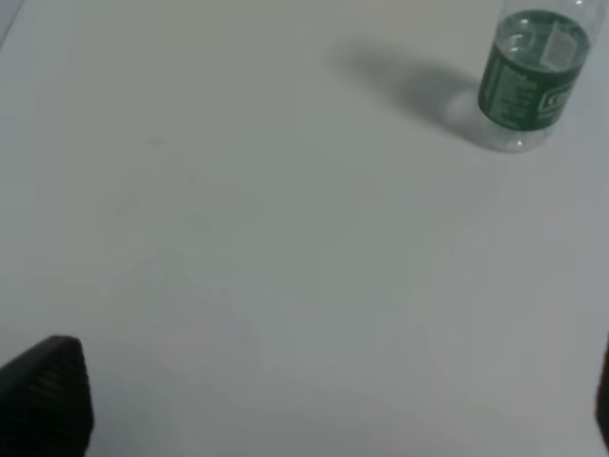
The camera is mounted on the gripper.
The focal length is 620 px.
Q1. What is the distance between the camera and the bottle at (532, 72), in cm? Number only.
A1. 38.9

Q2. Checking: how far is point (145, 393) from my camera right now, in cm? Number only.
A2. 34.2

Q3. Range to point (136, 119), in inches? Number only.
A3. 18.8

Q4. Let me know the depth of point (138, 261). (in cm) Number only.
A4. 39.8

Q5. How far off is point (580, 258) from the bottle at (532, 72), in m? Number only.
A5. 0.120

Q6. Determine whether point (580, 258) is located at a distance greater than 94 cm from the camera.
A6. no

